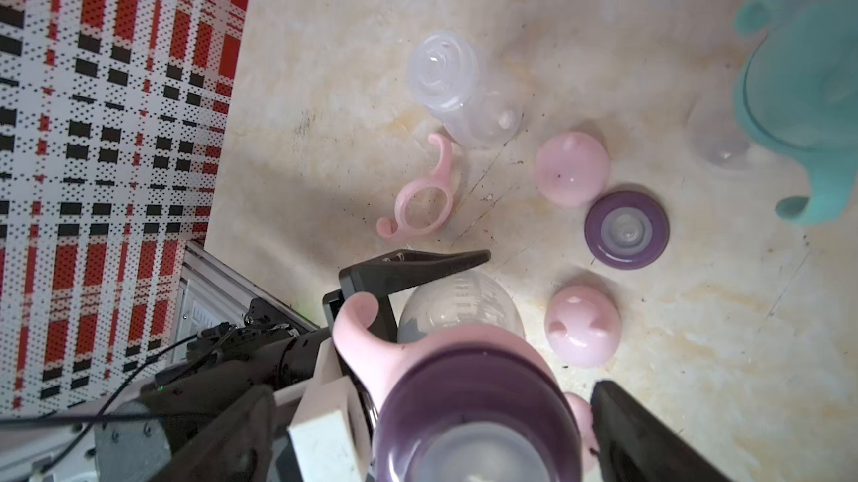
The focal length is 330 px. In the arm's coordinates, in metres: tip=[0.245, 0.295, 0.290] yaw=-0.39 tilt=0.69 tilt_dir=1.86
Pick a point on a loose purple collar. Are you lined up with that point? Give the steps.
Loose purple collar: at (626, 229)
Spot straight below the gripper: (433, 412)
Gap right in the image ≈ 0.062 m
Gap up in the image ≈ 0.058 m
Image right, in the arm's axes = (cos(yaw), sin(yaw)) = (cos(-0.39), sin(-0.39)) = (0.925, -0.380)
Image up, in the arm's axes = (-sin(yaw), cos(yaw)) = (0.380, 0.925)
Move = gap right × image right + gap up × image up = 0.062 × (0.925, -0.380) + 0.058 × (0.380, 0.925) = (0.079, 0.030) m
Target = tip + move = (0.245, 0.295) + (0.079, 0.030) = (0.324, 0.325) m
Distance to move = √(0.079² + 0.030²) = 0.085 m
Lined up (within 0.02 m)? 0.085 ≥ 0.02, so no
